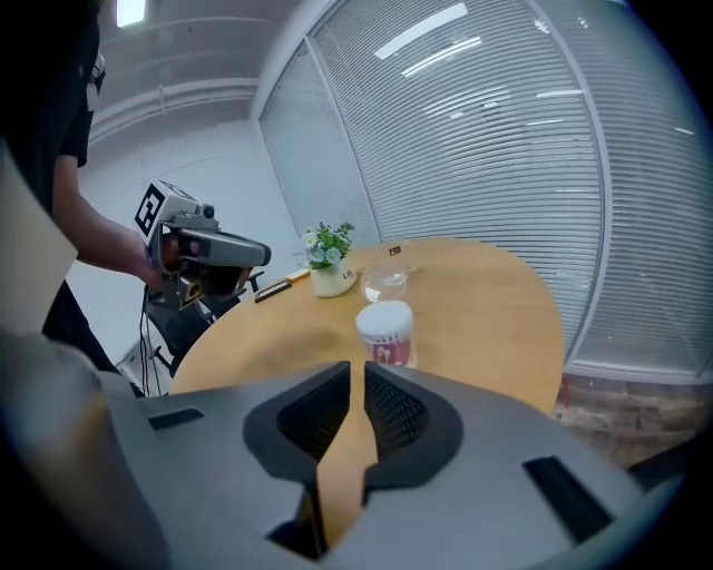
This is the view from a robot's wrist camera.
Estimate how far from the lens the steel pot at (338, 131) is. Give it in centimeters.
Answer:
I can't spot any steel pot.
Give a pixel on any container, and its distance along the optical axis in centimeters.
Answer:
(386, 331), 14.4 centimeters
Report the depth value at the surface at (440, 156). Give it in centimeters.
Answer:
Roughly 57.6 centimeters from the viewpoint.
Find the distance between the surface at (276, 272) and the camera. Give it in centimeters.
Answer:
The camera is 180.6 centimeters from the surface at (276, 272).
